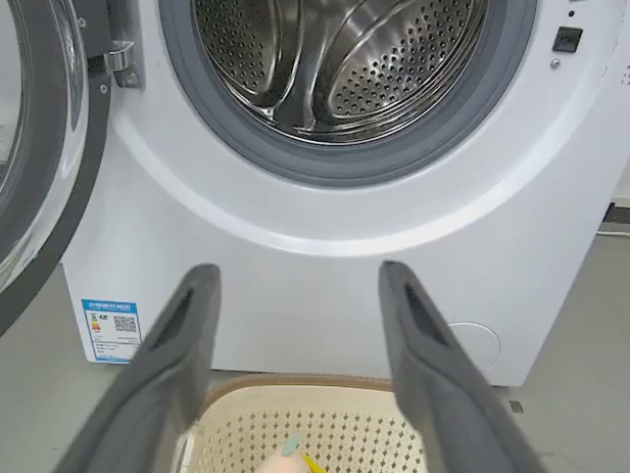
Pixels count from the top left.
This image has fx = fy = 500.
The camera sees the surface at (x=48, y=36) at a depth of 0.290 m.
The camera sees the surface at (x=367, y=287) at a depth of 0.587 m.
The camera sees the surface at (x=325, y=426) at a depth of 0.543 m.
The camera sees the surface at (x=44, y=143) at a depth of 0.334 m.
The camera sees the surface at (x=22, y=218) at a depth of 0.333 m.
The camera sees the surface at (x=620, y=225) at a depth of 1.156 m.
